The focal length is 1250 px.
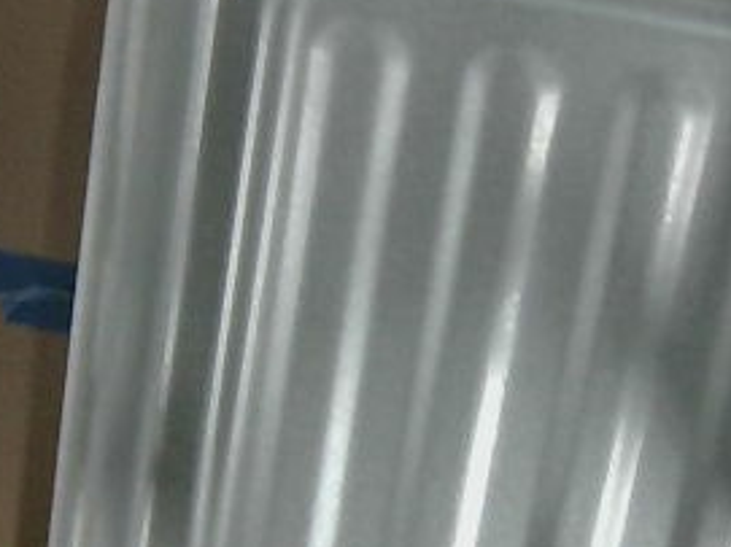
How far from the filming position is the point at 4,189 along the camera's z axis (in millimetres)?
177

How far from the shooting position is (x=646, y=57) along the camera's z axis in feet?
0.531

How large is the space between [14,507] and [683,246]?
0.334ft

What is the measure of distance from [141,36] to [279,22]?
0.017 meters

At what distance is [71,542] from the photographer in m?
0.185

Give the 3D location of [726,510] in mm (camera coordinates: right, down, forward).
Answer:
(51, 34, 174)

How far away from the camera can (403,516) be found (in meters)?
0.179

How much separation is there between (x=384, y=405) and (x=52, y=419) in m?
0.047

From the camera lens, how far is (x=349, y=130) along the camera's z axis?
0.552 feet

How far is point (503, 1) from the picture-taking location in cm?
16.3

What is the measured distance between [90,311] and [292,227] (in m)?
0.029

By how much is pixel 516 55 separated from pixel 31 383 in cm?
8.2

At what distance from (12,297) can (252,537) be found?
0.047m

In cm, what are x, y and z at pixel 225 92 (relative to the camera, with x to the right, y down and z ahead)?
(-1.8, -2.4, 16.8)

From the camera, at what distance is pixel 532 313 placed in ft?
0.561

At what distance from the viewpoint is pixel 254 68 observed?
167 millimetres

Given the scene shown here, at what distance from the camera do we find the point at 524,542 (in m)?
0.178

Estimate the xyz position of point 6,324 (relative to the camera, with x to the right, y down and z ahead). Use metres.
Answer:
(-0.049, 0.007, 0.181)
